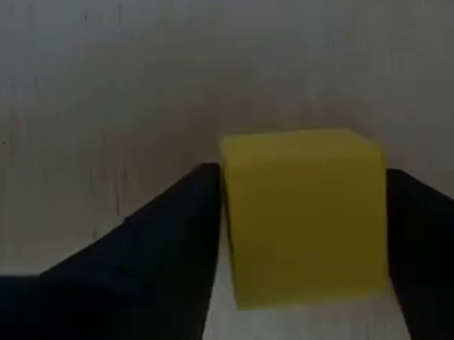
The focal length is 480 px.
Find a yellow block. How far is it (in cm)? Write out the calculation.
Location: (304, 177)
Edge pixels: (229, 223), (384, 207)
Size in the image = √((384 - 229)² + (223 - 207)²) = 156 px
True size ≈ 2.9 cm
Depth = focal length · true size / size in the image = 480 · 2.9 / 156 = 8.9 cm
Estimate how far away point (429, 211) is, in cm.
8.2
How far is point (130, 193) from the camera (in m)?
0.11
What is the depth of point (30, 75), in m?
0.11
